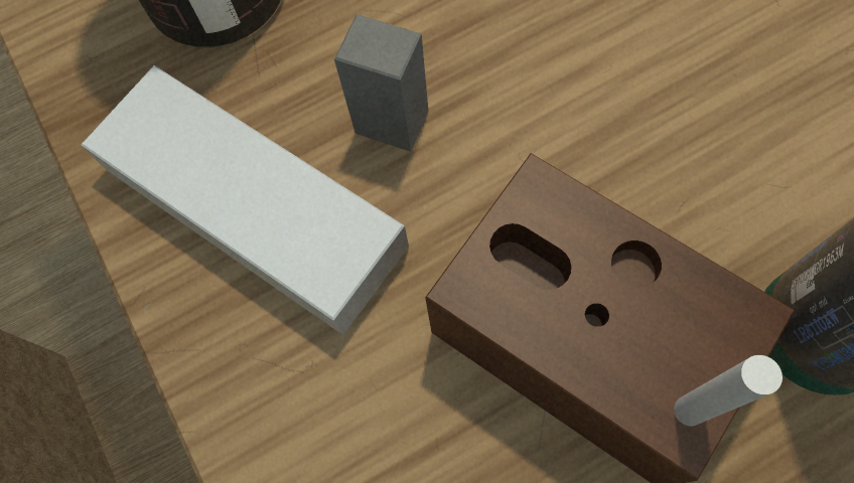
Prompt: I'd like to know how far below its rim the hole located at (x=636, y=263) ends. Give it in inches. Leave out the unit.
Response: 0.4

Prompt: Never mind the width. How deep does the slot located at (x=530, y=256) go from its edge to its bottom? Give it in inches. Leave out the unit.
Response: 0.7

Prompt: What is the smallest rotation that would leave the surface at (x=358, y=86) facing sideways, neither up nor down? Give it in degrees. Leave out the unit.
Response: 0

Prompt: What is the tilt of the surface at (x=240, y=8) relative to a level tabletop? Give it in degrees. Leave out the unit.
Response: 90

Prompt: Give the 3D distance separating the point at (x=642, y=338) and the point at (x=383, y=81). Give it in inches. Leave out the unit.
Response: 5.1

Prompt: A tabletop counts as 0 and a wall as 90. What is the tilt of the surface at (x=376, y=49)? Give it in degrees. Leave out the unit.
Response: 0

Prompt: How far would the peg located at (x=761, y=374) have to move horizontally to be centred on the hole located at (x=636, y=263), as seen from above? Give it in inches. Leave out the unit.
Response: 2.0

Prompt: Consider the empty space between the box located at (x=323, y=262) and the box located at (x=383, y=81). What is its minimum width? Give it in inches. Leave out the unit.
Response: 1.2

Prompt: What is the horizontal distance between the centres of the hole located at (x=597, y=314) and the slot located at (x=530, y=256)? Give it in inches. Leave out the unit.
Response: 1.1

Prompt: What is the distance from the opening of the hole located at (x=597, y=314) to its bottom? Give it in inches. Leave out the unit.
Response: 0.6

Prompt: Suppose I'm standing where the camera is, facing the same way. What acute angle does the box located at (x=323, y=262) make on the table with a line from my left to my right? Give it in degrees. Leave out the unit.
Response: 35

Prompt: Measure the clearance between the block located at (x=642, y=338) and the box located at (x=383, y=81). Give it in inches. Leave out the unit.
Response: 2.1

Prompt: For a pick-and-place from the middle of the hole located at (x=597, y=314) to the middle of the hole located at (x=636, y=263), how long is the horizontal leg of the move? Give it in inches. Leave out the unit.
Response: 0.9

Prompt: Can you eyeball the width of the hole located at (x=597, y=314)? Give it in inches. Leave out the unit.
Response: 0.3

